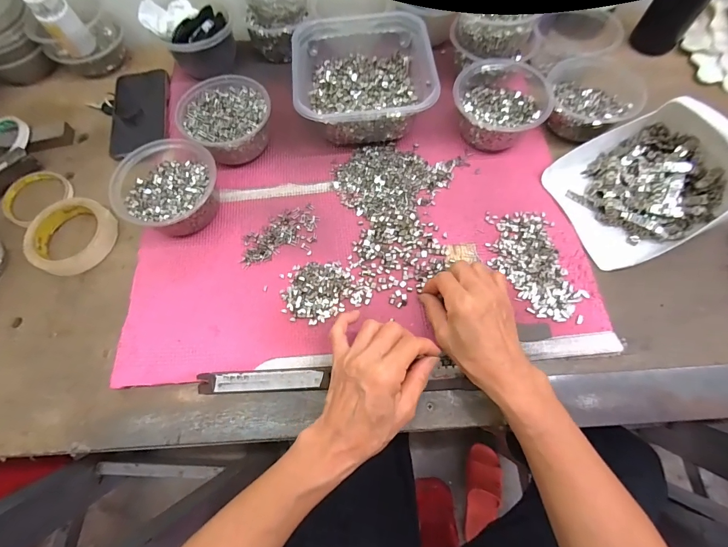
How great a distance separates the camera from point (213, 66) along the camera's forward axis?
54.0 cm

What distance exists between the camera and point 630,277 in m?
0.402

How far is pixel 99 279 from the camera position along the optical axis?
424mm

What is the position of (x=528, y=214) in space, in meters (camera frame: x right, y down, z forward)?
(0.198, -0.071, 0.429)

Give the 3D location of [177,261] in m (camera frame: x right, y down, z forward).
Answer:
(-0.222, -0.015, 0.419)

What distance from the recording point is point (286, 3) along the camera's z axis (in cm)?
48.8

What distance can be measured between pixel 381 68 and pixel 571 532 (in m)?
0.557

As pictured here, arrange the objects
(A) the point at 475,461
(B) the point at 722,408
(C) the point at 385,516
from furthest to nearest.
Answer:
1. (A) the point at 475,461
2. (C) the point at 385,516
3. (B) the point at 722,408

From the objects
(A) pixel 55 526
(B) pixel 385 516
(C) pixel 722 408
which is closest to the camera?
(C) pixel 722 408

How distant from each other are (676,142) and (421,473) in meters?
0.891

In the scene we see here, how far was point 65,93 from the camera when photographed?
55.8cm

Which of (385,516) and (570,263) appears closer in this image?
(570,263)

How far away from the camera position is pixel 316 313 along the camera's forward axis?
1.272ft

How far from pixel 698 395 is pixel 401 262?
0.318 m

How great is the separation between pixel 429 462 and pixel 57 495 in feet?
2.679

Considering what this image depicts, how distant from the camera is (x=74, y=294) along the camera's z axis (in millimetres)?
412

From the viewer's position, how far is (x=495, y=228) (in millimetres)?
424

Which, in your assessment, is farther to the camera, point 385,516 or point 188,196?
point 385,516

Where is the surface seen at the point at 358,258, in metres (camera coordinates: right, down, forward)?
(-0.007, -0.017, 0.412)

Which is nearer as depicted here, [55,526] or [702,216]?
[702,216]

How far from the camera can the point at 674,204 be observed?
1.318 ft

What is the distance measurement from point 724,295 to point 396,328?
0.381 meters

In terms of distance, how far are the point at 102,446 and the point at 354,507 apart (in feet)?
0.999
